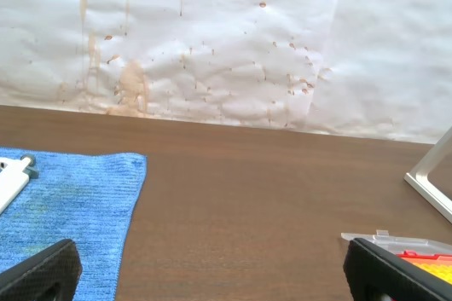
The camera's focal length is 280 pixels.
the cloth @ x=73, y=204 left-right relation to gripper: left
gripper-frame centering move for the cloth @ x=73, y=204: 17.8 centimeters to the left, 13.5 centimeters down
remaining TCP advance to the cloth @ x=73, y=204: 19.8 centimeters
